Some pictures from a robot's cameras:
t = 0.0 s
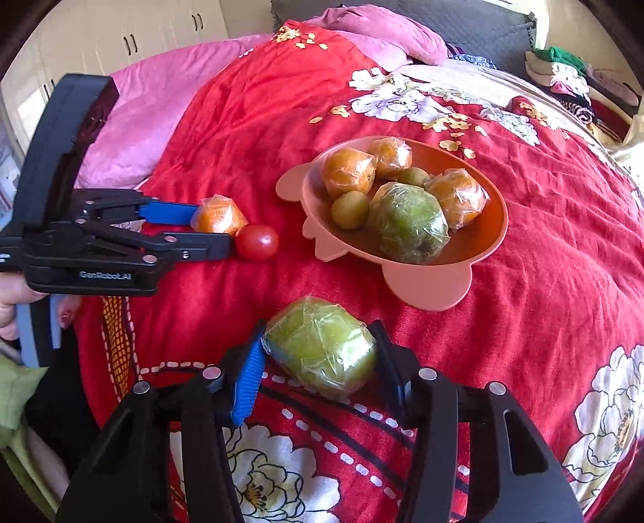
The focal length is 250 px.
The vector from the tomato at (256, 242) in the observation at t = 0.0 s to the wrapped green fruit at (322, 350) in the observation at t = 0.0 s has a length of 88 mm.
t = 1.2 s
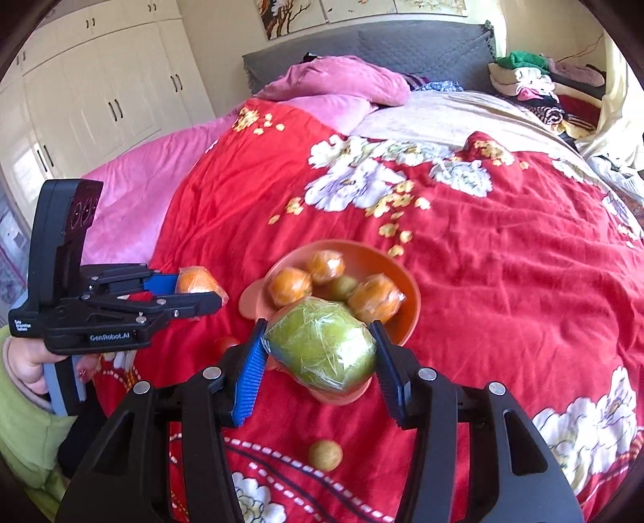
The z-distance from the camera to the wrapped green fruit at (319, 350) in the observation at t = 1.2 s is 90 mm.
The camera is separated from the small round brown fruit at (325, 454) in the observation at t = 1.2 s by 128 mm.
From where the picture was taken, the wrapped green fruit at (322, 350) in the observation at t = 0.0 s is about 89 mm away.
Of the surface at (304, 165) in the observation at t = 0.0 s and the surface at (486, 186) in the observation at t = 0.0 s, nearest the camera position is the surface at (486, 186) in the observation at t = 0.0 s.
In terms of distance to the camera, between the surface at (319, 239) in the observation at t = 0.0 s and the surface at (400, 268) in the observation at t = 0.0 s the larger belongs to the surface at (319, 239) in the observation at t = 0.0 s.
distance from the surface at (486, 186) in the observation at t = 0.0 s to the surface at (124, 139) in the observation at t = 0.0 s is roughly 451 mm
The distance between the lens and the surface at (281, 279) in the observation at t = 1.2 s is 227 mm.
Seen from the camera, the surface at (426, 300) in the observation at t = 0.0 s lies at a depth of 109 mm.
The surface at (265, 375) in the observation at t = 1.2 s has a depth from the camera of 191 mm.
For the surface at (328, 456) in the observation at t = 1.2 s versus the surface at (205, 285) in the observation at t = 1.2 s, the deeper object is the surface at (205, 285) in the observation at t = 1.2 s.
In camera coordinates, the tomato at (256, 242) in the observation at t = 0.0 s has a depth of 153 mm.
